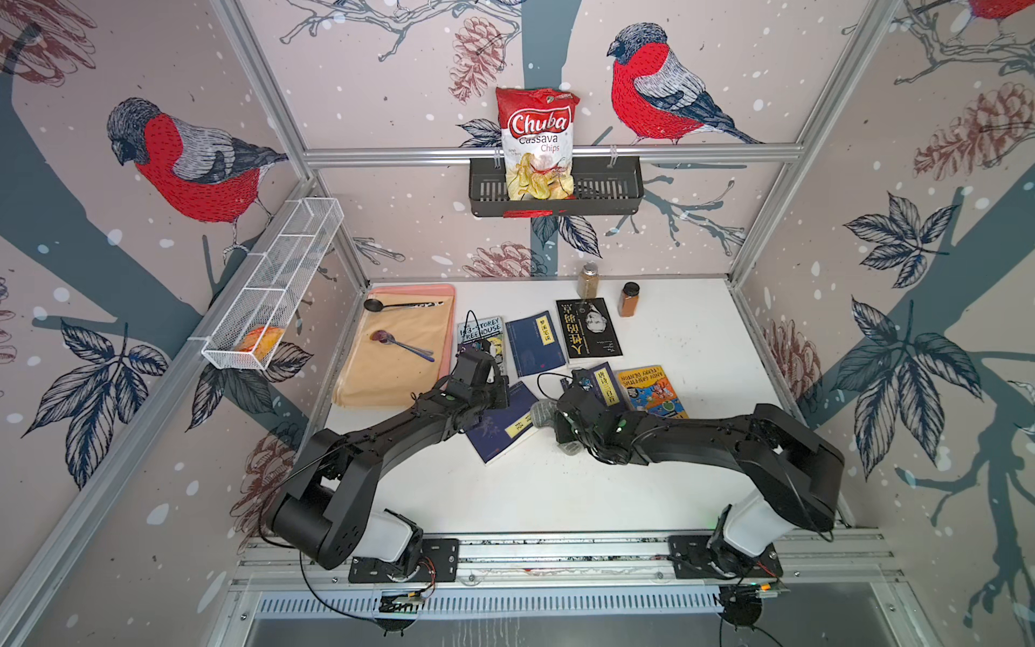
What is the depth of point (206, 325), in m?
0.660
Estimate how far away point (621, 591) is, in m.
0.723
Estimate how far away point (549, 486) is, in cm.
84.6
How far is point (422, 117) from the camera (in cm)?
90.7
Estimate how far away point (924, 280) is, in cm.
68.4
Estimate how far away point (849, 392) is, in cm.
84.6
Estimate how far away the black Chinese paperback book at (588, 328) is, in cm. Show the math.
Actual span ≈ 14.5 cm
Edge pixels: (563, 334), (612, 323)
Span in the image = √((612 - 563)² + (334 - 323)²) = 50 px
Focal length ≈ 390 px
Distance from the camera = focal length × actual span / span in the image = 390 × 14.5 / 50 = 113.1 cm
